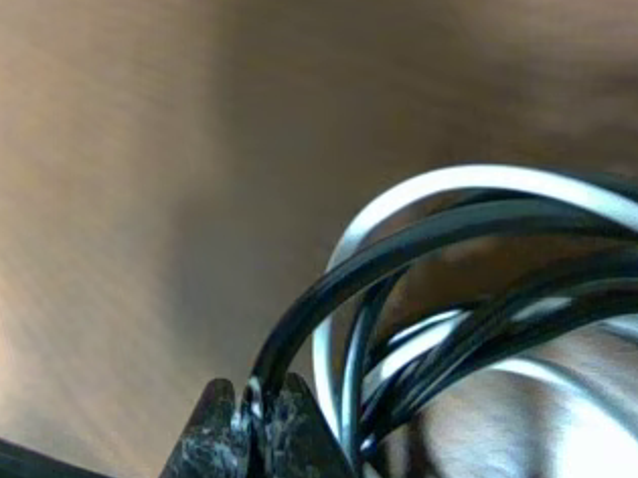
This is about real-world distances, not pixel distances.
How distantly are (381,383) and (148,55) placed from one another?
0.398 feet

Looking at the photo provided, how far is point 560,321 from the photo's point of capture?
0.362 ft

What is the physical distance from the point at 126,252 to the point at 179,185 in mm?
33

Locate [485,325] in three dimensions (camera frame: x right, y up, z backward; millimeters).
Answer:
(28, -15, -117)

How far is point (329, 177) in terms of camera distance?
152mm

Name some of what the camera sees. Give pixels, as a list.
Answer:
- white cord [513,181]

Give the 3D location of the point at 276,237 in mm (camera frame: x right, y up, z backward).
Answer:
(-11, 0, -163)

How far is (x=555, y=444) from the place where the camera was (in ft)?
0.399

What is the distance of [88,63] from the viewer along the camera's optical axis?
0.214m

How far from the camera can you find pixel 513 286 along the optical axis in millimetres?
114

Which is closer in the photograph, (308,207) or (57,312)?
(308,207)

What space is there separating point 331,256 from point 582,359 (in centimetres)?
5.4

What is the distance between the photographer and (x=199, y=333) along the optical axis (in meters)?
0.181

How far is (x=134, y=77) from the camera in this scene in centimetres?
19.8

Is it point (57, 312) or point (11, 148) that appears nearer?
point (57, 312)

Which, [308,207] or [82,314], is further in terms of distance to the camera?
[82,314]

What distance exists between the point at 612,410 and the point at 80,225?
169mm

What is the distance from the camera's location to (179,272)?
186 millimetres
